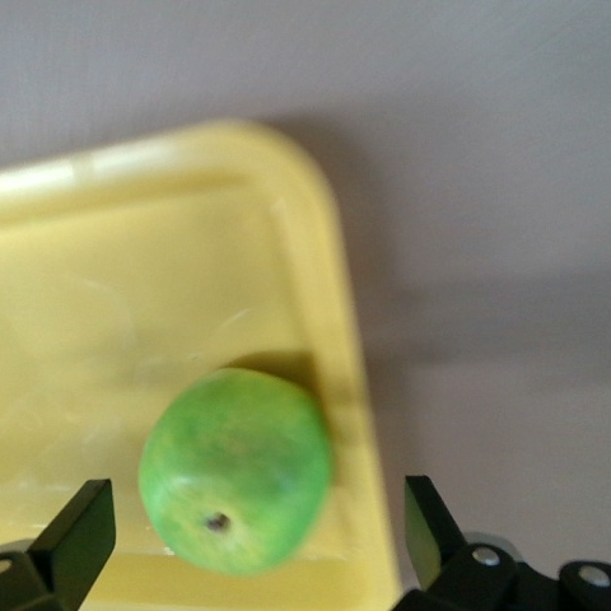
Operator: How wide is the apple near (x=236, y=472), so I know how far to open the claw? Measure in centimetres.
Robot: 7.4
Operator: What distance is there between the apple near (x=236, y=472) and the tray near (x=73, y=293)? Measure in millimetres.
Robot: 118
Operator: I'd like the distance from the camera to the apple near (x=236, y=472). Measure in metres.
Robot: 0.176
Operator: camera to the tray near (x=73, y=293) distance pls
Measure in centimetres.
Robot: 23.0
